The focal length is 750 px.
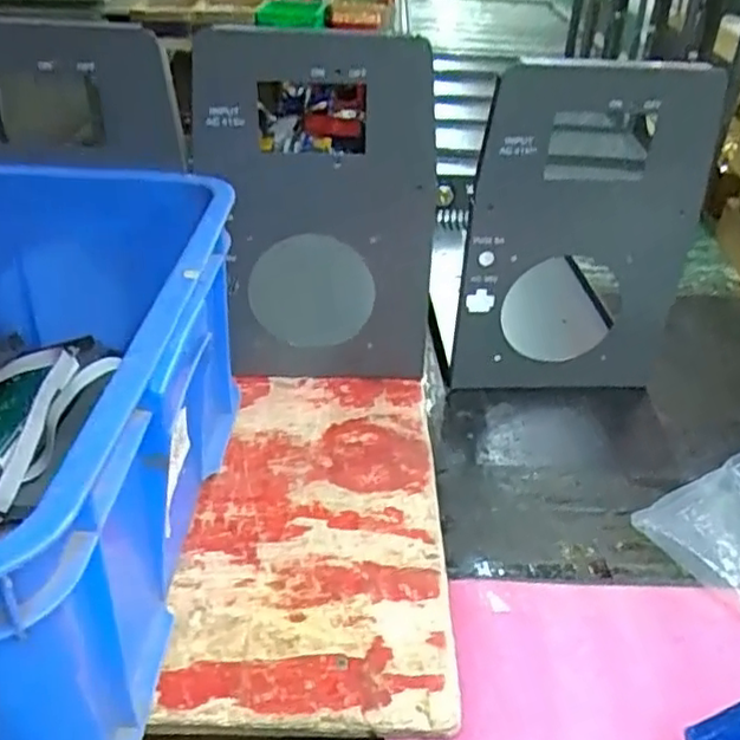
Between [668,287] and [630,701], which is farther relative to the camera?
[668,287]

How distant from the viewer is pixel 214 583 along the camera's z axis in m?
0.511

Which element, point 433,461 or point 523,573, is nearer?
point 523,573

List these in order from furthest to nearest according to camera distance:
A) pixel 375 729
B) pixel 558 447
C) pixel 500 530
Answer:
pixel 558 447
pixel 500 530
pixel 375 729

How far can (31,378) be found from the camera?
1.954 feet

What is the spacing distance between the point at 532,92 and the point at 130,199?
1.086 feet

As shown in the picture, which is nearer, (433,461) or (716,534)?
(716,534)

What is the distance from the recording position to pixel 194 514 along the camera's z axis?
569 millimetres

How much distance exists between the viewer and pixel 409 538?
55.0cm

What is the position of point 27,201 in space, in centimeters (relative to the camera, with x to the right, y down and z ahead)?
(-27.8, -13.7, 61.6)

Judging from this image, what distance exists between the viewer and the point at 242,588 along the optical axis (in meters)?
0.508

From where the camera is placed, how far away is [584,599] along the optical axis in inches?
20.45

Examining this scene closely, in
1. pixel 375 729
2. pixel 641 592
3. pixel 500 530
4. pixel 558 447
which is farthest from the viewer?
pixel 558 447

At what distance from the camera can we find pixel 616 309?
70.7 centimetres

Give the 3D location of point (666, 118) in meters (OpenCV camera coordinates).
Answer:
(0.240, -0.203, 0.604)

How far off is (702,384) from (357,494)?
0.388 m

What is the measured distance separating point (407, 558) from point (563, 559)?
0.396ft

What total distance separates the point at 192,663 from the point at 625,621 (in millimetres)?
286

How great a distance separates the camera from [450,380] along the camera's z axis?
2.438 ft

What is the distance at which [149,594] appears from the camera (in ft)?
1.548

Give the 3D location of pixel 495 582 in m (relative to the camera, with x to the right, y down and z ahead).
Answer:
(0.090, 0.152, 0.533)

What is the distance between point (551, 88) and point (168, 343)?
36.0cm
